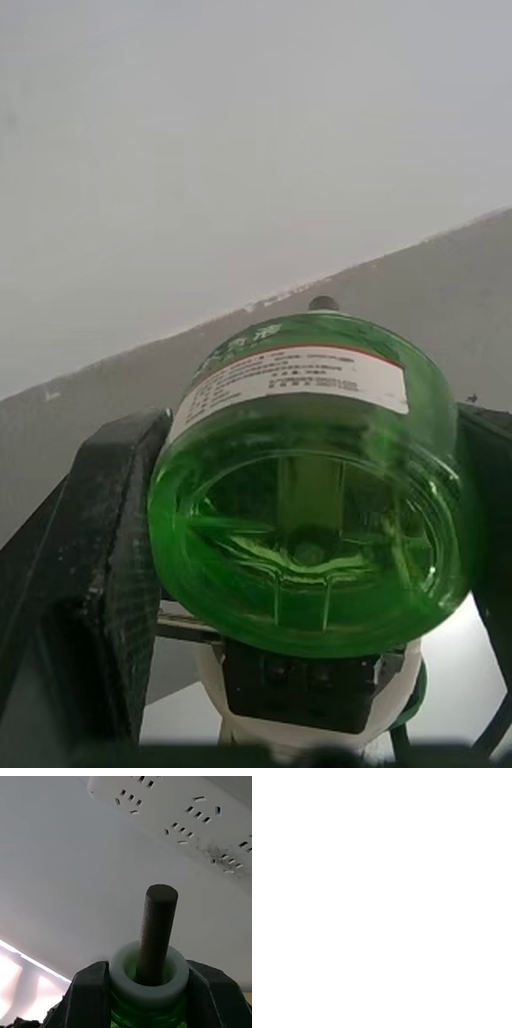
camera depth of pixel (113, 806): 25.3 cm
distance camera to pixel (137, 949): 9.4 cm
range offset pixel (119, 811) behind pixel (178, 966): 16.5 cm
